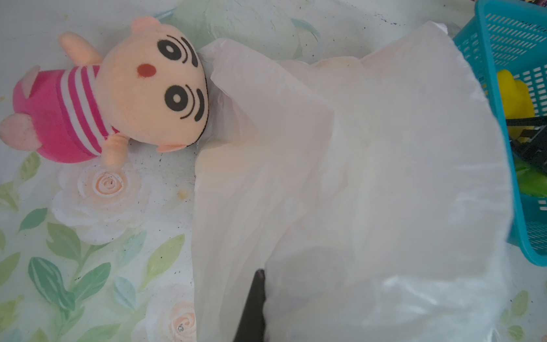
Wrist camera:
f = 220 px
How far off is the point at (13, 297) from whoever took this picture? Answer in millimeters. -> 227
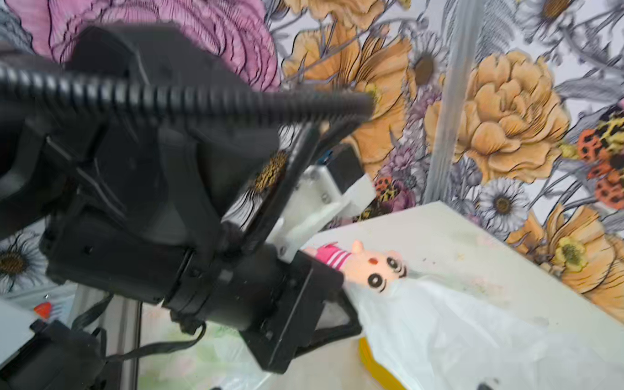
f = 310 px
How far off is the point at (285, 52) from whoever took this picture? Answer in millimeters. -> 565
